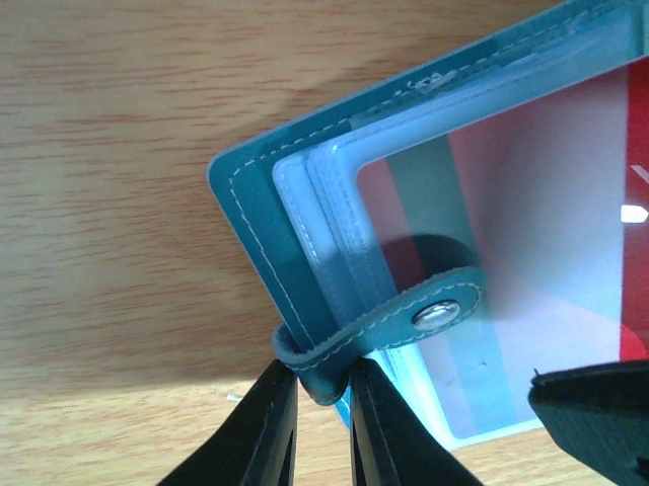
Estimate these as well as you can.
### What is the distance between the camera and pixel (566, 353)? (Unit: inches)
Roughly 3.9 in.

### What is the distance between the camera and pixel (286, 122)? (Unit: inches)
Roughly 2.9 in.

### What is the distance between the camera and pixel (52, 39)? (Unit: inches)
Roughly 2.5 in.

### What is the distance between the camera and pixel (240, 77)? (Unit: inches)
Roughly 2.7 in.

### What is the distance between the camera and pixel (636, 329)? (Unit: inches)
Roughly 3.8 in.

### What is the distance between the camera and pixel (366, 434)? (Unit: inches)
Roughly 2.6 in.

